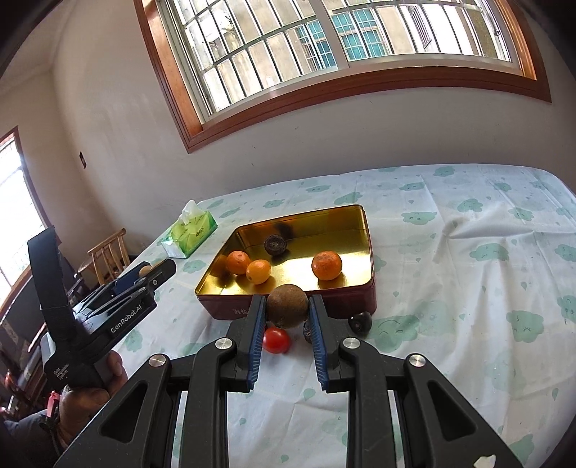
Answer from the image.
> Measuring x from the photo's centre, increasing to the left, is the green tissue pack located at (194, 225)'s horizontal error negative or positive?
positive
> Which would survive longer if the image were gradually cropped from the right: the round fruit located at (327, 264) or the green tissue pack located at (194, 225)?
the green tissue pack
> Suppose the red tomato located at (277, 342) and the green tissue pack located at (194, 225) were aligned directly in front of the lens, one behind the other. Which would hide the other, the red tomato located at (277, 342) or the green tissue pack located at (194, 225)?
the red tomato
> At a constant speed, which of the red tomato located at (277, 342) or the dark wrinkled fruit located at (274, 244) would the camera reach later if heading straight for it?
the dark wrinkled fruit
